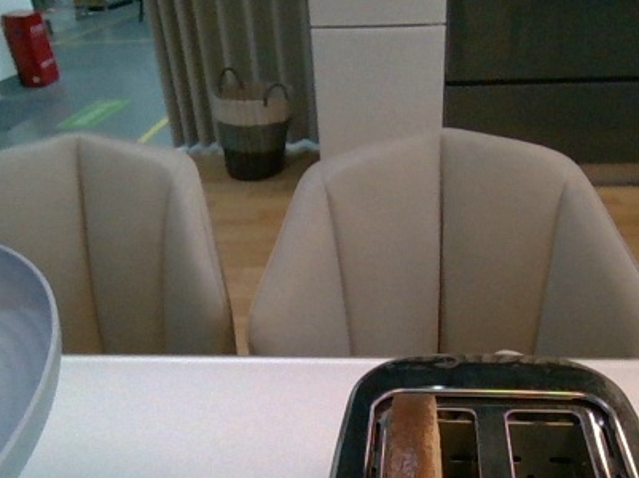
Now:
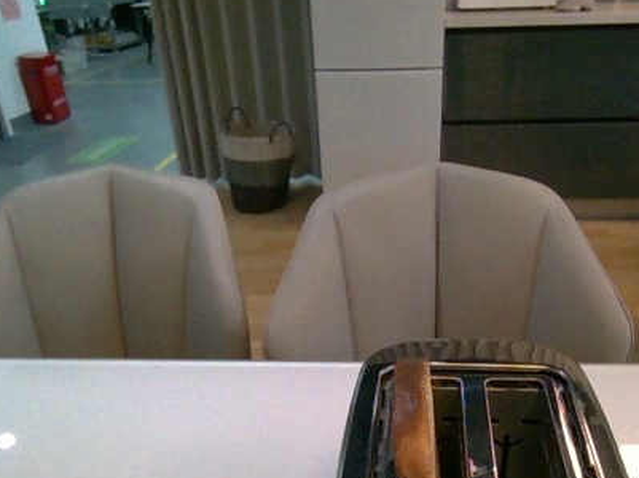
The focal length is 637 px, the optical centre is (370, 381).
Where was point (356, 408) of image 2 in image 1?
[343, 450]
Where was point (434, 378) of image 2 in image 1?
[441, 411]
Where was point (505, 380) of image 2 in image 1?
[531, 411]
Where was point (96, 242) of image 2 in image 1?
[64, 220]
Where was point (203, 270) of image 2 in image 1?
[181, 250]
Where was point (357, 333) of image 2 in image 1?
[353, 321]
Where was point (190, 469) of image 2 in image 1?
out of view
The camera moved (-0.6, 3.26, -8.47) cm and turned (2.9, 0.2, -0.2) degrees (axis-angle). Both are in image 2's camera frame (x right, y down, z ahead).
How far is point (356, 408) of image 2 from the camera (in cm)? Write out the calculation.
Same point in image 1: (343, 450)
Lens distortion: small
With the camera's turn undone = (343, 450) rotated by (-2.9, -0.2, 0.2) degrees = (340, 483)
Parallax in y = 483 - 408 = 75 px
Pixels from centre = 483 - 381 = 102 px
Depth = (focal length * move down - pixels from centre * move ahead) / parallax = (637 * 3.26 - 102 * (-8.47)) / 75 = (2076.62 - (-863.94)) / 75 = 2940.56 / 75 = 39.2 cm
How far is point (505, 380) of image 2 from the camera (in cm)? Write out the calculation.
Same point in image 1: (531, 411)
Lens distortion: small
With the camera's turn undone = (531, 411) rotated by (-2.9, -0.2, 0.2) degrees = (529, 444)
Parallax in y = 444 - 380 = 64 px
Pixels from centre = 444 - 381 = 63 px
Depth = (focal length * move down - pixels from centre * move ahead) / parallax = (637 * 3.26 - 63 * (-8.47)) / 64 = (2076.62 - (-533.61)) / 64 = 2610.23 / 64 = 40.8 cm
